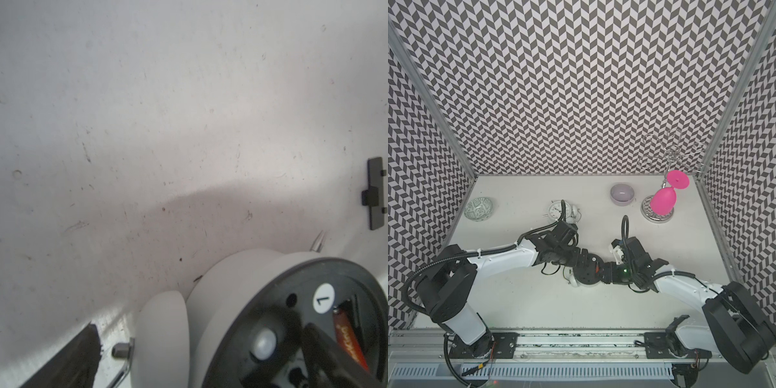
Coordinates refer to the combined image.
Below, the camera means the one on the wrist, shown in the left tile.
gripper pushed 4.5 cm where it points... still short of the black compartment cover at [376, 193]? Yes.
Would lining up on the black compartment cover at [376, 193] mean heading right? Yes.
